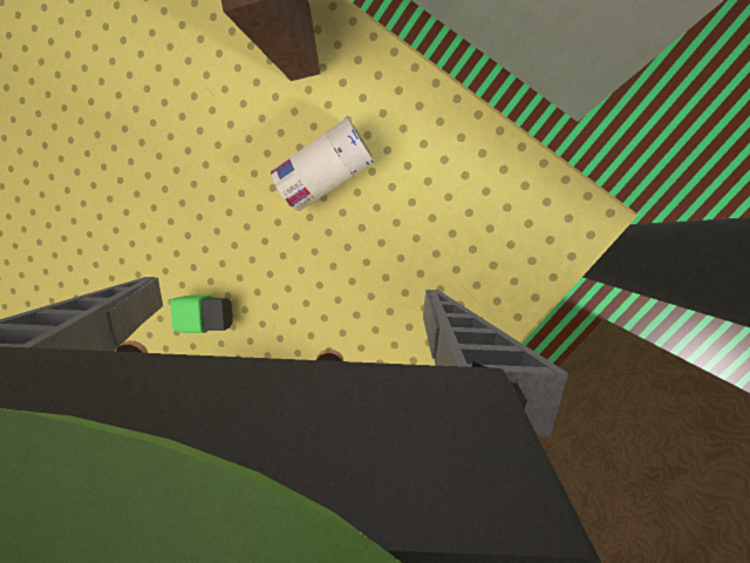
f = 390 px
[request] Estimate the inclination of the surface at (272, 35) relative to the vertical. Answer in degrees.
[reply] 0°
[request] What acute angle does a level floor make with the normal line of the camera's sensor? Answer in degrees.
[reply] 78°
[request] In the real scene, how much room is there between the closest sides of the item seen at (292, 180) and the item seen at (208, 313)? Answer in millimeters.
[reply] 70 mm
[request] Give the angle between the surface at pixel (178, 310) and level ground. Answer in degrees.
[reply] 3°
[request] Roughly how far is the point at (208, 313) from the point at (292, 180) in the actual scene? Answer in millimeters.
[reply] 96 mm
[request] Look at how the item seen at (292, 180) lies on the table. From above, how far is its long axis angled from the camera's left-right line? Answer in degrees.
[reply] 31°
